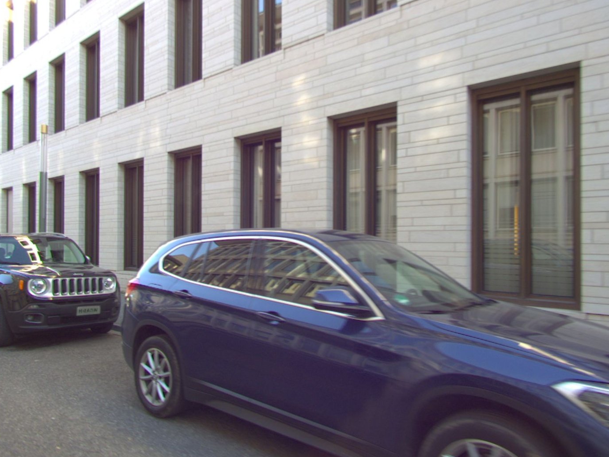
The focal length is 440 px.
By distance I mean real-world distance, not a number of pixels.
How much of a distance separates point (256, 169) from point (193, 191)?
6.05 feet

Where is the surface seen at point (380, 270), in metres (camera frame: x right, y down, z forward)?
(0.47, 0.25, 2.78)

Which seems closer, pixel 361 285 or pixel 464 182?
pixel 361 285

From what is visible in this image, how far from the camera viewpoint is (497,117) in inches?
268

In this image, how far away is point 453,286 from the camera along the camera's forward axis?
3475 millimetres

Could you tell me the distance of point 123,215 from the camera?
40.4ft

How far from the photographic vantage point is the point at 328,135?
7.93 meters

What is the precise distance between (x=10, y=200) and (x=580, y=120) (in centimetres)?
1996

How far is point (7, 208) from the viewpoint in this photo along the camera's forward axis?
18055 millimetres

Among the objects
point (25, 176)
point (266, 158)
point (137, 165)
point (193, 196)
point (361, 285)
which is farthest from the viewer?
point (25, 176)

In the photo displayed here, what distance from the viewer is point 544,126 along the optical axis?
643 cm

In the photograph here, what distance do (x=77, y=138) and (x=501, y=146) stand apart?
12.4 meters

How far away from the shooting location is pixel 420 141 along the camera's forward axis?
6863 mm

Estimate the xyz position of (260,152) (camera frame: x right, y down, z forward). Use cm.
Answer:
(-96, -161, 960)

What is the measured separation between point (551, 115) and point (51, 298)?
7.40m

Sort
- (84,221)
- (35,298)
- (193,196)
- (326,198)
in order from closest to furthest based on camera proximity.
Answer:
(35,298) → (326,198) → (193,196) → (84,221)

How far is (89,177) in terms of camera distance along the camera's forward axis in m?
13.9

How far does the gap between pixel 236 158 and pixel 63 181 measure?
8.36 m

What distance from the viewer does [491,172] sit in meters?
6.81

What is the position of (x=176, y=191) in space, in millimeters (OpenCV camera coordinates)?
(-3220, -900, 10868)

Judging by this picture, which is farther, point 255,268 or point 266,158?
point 266,158

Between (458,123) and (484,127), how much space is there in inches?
16.8
